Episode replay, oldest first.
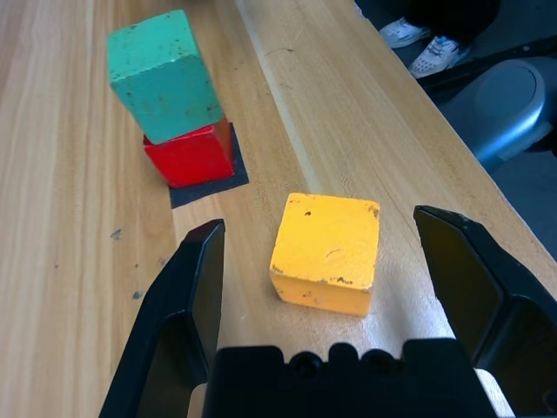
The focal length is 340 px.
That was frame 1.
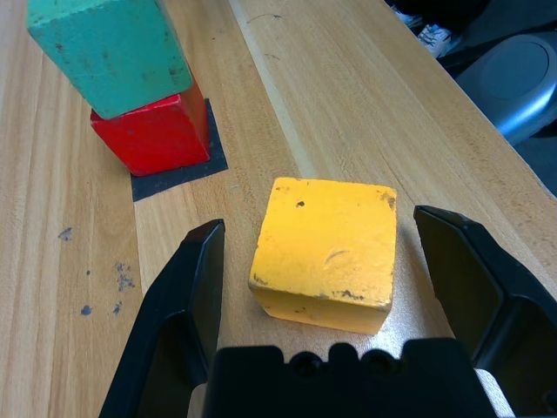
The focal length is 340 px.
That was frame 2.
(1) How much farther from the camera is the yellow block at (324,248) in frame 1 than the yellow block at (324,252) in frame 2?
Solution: 0.035 m
